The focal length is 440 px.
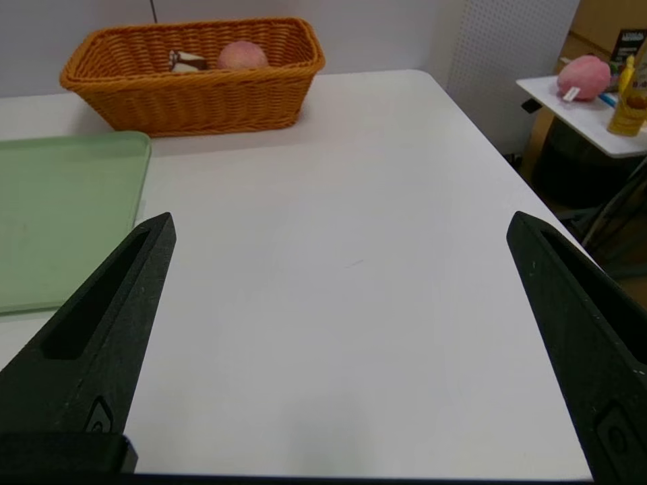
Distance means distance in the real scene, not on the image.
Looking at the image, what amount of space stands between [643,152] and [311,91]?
855mm

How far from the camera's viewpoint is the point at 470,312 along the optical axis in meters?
0.341

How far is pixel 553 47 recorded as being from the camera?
1620 mm

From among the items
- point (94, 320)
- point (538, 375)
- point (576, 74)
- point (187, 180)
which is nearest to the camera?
point (94, 320)

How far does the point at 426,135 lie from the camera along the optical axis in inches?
21.39

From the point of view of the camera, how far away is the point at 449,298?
13.79 inches

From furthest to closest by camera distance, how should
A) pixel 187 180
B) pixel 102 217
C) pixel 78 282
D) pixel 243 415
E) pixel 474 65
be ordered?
pixel 474 65, pixel 187 180, pixel 102 217, pixel 78 282, pixel 243 415

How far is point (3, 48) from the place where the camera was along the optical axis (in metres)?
0.576

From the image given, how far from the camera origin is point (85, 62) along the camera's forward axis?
0.497 meters

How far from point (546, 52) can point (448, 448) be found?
1.747 m

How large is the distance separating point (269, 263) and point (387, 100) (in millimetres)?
348

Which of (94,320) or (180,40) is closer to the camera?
(94,320)

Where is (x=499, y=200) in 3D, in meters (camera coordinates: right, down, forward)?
(0.176, -0.042, 0.447)

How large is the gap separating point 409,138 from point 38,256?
415 mm

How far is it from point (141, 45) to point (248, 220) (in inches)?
13.99

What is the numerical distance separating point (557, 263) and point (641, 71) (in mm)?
1189

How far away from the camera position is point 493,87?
1675 millimetres

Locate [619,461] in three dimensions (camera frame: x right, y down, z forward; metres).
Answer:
(0.050, 0.037, 0.075)

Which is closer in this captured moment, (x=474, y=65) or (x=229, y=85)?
(x=229, y=85)

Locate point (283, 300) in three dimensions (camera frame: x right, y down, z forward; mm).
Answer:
(-32, 46, 345)

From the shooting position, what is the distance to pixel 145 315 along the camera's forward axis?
9.5 cm

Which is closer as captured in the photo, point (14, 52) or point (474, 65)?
point (14, 52)

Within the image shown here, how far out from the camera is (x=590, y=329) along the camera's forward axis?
84mm
